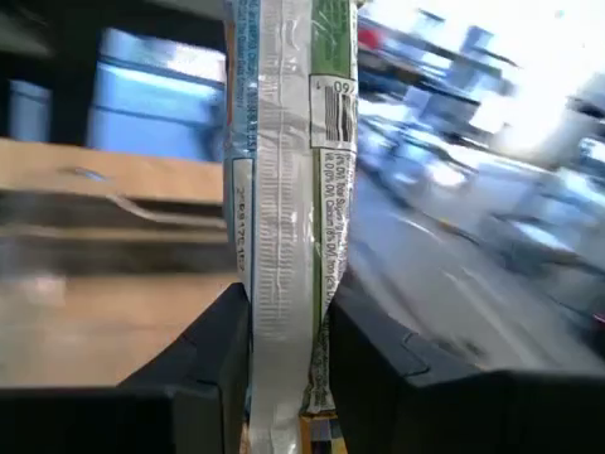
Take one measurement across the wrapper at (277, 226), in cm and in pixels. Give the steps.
Real size ≈ 2.6 cm
Opposite edges: (229, 226), (346, 227)
Size in pixels = √((346 - 229)² + (227 - 226)²) = 117 px
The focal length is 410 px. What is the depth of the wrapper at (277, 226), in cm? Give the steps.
Distance from the camera = focal length × real size / size in pixels = 410 × 2.6 / 117 = 9.1 cm
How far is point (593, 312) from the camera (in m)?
2.378
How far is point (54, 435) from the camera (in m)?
0.036
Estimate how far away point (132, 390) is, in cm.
3.6
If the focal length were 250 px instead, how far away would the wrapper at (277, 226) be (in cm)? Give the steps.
Distance from the camera = focal length × real size / size in pixels = 250 × 2.6 / 117 = 5.6 cm
